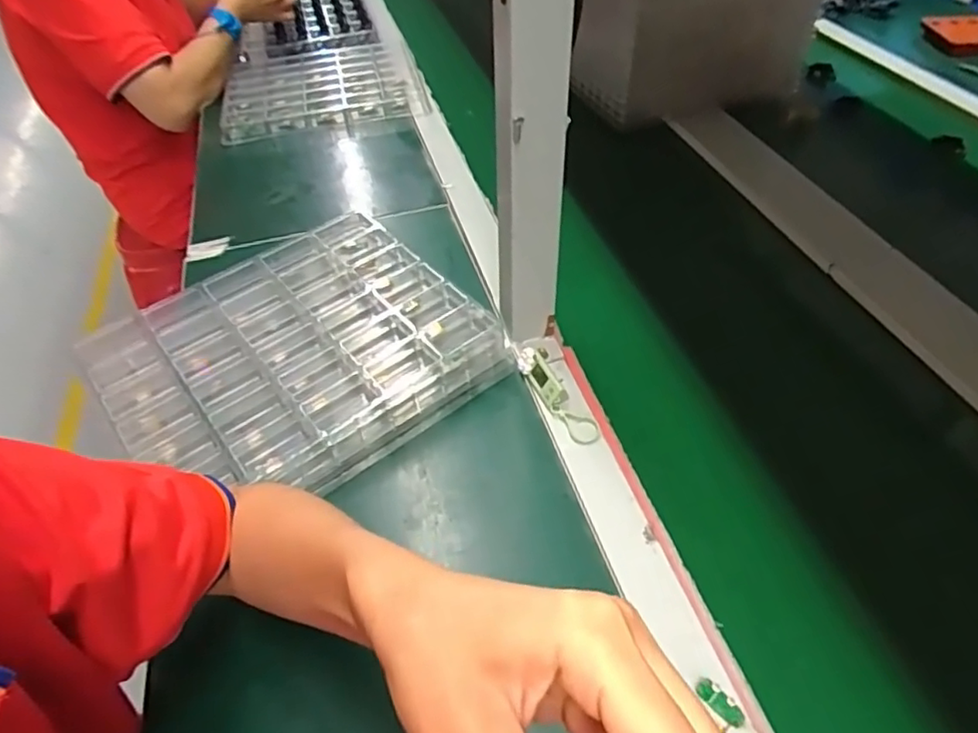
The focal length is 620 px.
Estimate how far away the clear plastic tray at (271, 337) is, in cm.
53.9
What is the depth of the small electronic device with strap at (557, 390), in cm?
51.7
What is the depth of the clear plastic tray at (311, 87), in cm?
97.1
